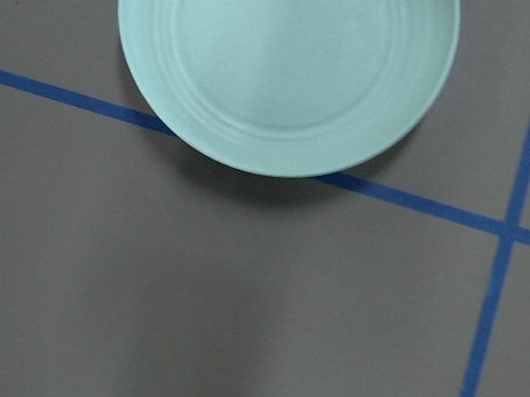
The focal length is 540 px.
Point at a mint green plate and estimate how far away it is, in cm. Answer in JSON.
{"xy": [290, 54], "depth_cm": 39.0}
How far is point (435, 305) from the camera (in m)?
0.377
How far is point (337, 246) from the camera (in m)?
0.383
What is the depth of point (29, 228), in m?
0.394
